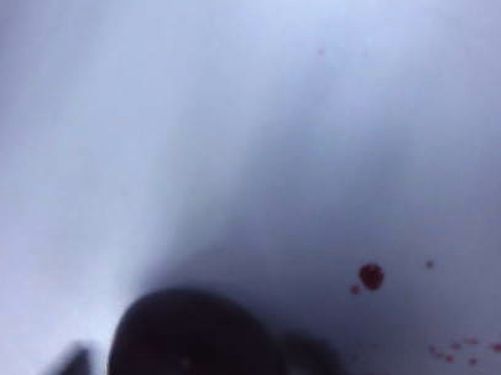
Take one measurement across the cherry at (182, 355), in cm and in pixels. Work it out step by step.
Physical size ≈ 2.9 cm
Opposite edges: (110, 355), (283, 355)
Apparent size = 283 - 110 = 173 px
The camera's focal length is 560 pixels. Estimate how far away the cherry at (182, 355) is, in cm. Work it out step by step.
Depth = focal length × physical size / apparent size = 560 × 2.9 / 173 = 9.4 cm
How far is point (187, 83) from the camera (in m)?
0.111
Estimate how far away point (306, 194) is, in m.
0.107
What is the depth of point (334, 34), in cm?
10.5
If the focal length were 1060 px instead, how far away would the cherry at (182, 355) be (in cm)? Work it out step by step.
Depth = focal length × physical size / apparent size = 1060 × 2.9 / 173 = 17.8 cm
